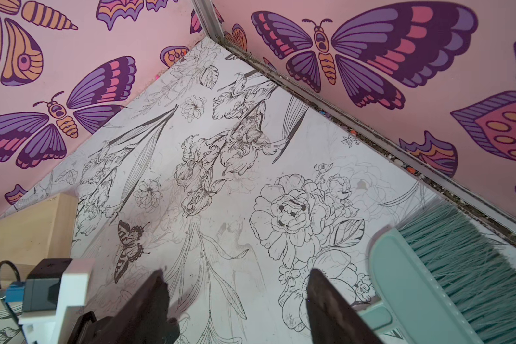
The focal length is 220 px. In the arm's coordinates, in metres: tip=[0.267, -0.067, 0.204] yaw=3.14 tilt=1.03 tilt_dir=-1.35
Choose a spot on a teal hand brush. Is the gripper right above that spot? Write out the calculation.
Teal hand brush: pixel (435, 287)
Spot straight below the gripper: (295, 291)
Gap right in the picture ≈ 0.133 m
Gap up in the picture ≈ 0.003 m
Picture right, in the arm's axes = (cos(yaw), sin(yaw)) = (cos(3.14), sin(3.14)) = (-1.000, 0.002)
Picture up, in the arm's axes = (-sin(yaw), cos(yaw)) = (-0.002, -1.000)
Move = gap right × picture right + gap up × picture up = 0.133 × (-1.000, 0.002) + 0.003 × (-0.002, -1.000) = (-0.133, -0.003) m
Goal = tip + move = (0.267, -0.067) + (-0.133, -0.003) = (0.134, -0.070) m
Length of the move = √((-0.133)² + (-0.003)²) = 0.133 m
Lined up (within 0.02 m)? 0.133 ≥ 0.02, so no
